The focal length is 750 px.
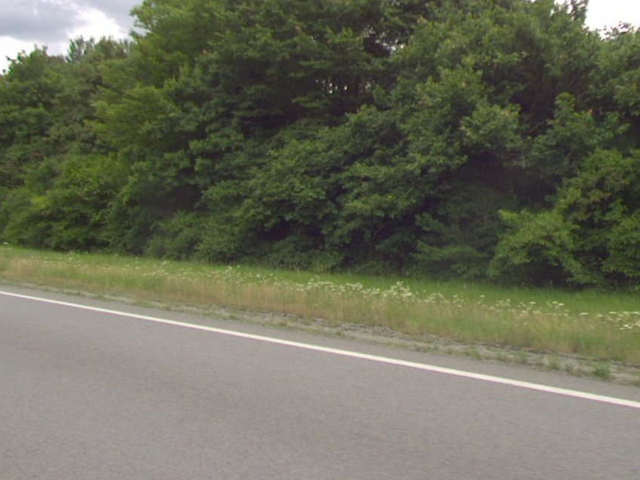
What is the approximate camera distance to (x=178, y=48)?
30.1 m

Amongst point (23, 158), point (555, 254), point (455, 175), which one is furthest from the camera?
point (23, 158)

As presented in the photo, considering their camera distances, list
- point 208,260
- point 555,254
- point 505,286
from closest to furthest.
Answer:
point 555,254
point 505,286
point 208,260

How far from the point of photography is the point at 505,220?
15.8m

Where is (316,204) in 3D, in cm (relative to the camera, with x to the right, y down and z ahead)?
(-6, -101, 2176)

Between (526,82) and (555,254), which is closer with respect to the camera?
(555,254)

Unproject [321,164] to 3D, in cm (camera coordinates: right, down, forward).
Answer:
(6, -219, 2198)

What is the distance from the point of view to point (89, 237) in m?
32.5

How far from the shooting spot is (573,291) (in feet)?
53.6

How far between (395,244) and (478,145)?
13.3 feet

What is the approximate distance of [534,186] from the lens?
792 inches

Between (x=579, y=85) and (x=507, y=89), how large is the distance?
71.0 inches

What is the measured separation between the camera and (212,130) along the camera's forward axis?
104ft

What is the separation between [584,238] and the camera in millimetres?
16286

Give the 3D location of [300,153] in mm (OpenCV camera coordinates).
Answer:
(-592, -2614, 23118)

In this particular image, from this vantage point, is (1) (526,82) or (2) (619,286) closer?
(2) (619,286)

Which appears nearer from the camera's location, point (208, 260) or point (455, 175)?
point (455, 175)

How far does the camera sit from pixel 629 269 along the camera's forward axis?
15.0m

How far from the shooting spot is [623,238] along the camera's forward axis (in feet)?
48.6

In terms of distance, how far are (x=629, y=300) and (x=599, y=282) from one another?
1.21 m

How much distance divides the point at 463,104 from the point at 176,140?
1686 centimetres

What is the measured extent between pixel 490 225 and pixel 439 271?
174 cm

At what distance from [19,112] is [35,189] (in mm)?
8443
